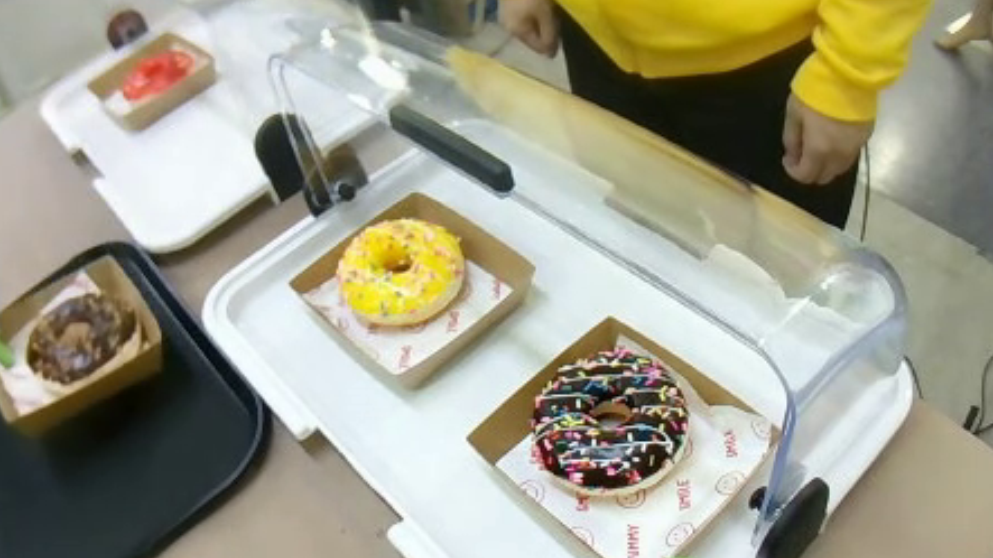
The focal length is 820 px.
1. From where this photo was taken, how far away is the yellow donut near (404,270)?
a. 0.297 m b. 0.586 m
b
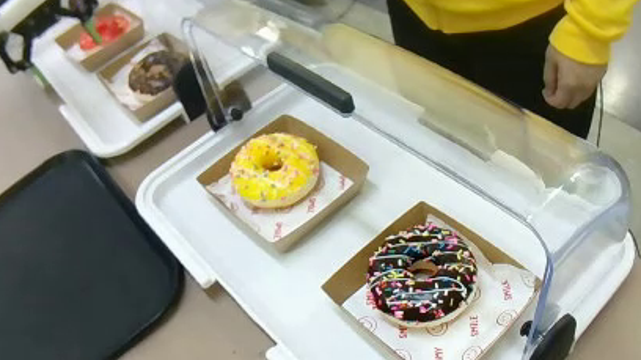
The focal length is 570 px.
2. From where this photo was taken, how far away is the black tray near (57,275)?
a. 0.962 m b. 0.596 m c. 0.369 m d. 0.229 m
b
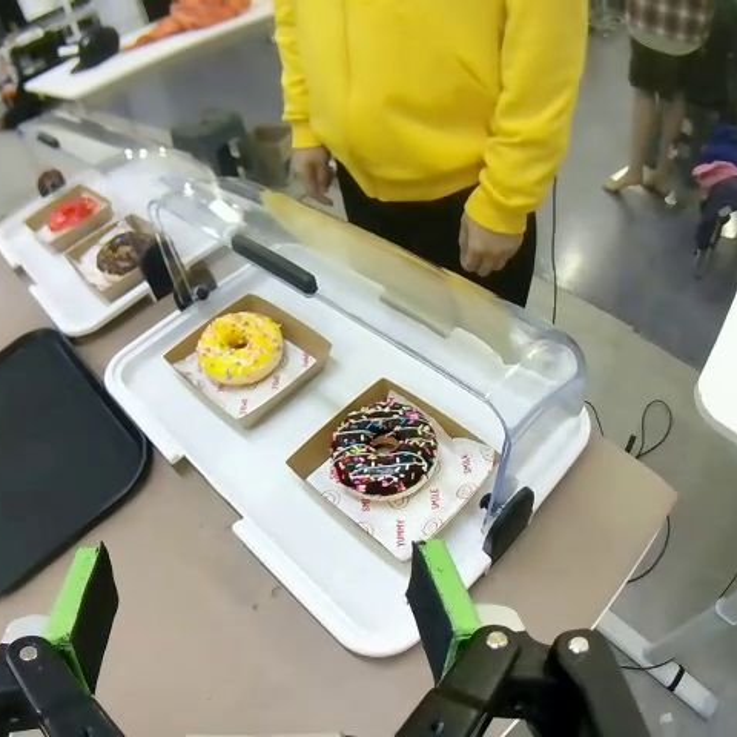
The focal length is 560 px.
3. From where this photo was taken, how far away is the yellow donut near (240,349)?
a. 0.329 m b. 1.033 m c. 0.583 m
c
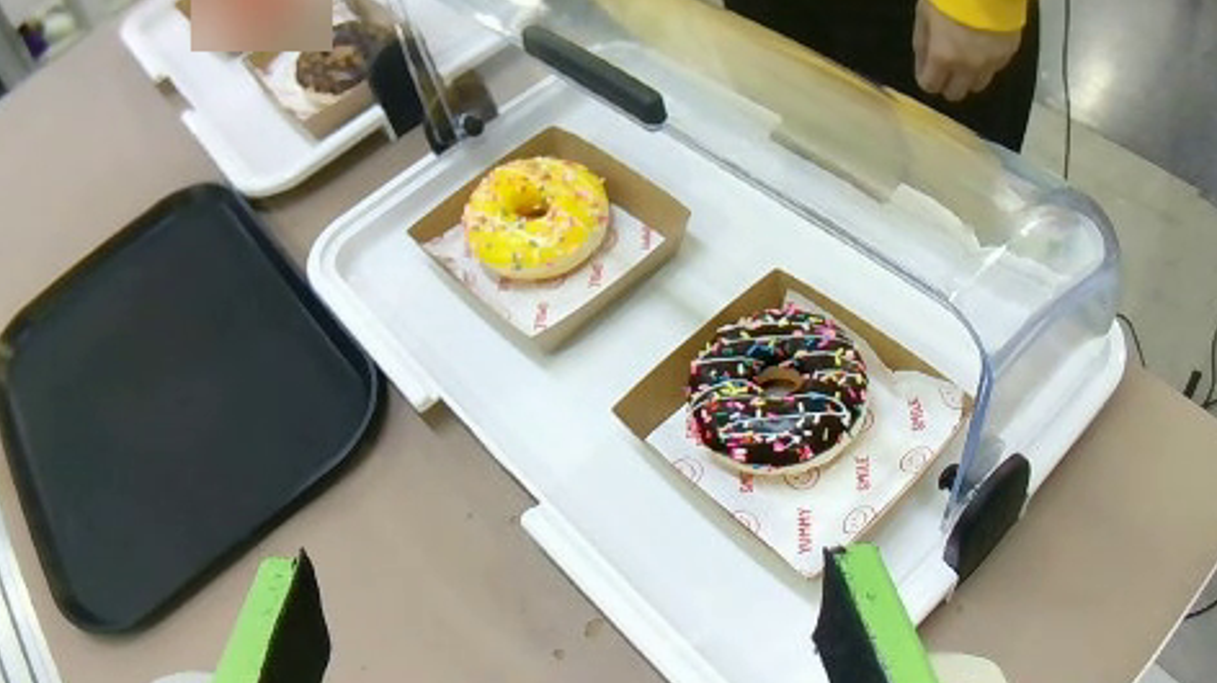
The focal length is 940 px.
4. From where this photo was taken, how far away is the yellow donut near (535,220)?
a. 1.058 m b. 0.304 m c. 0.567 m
c
